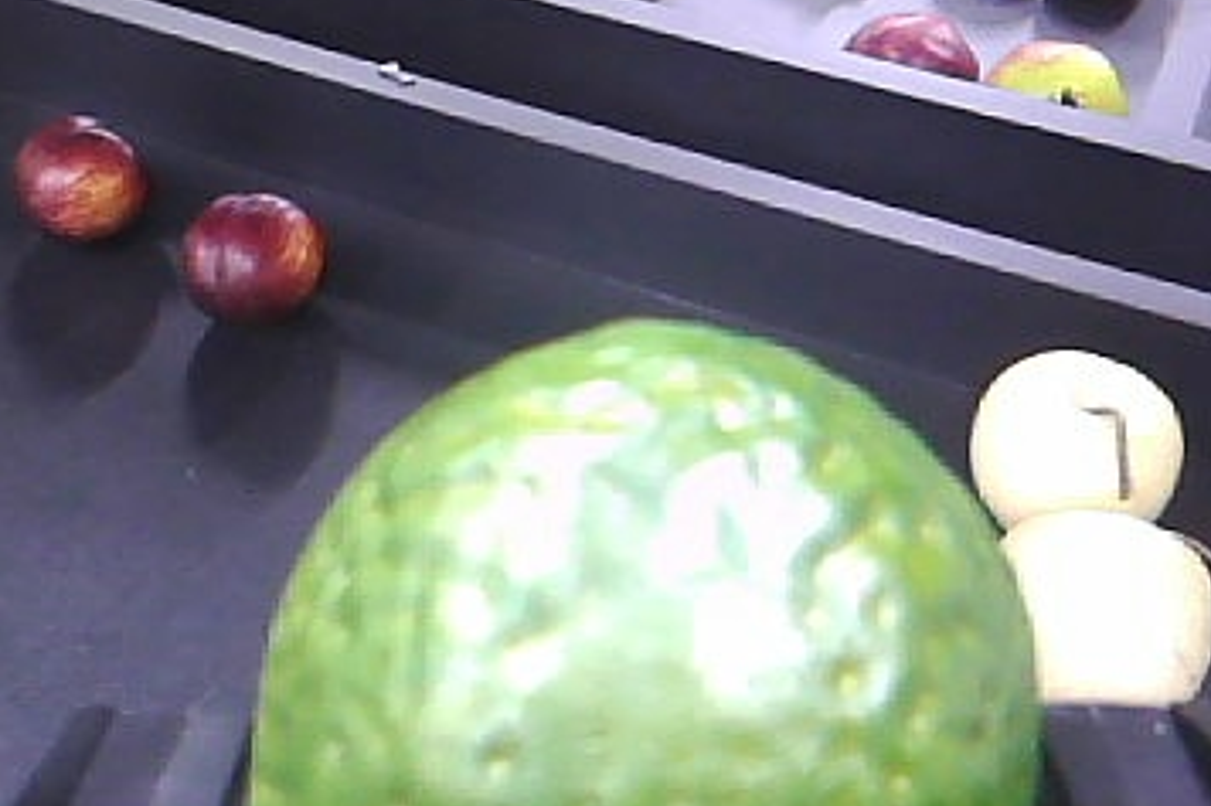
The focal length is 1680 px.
How wide is the red fruit at pixel (76, 171) from the gripper's point of view? No need to be exact.
My estimate is 60 millimetres.
How far is the red fruit at pixel (76, 171) from the big bumpy green fruit at pixel (651, 726)? No need to be exact.
Just about 743 millimetres.
Please identify which of the big bumpy green fruit at pixel (651, 726) and the red fruit at pixel (76, 171) is nearest the camera.
The big bumpy green fruit, I think.
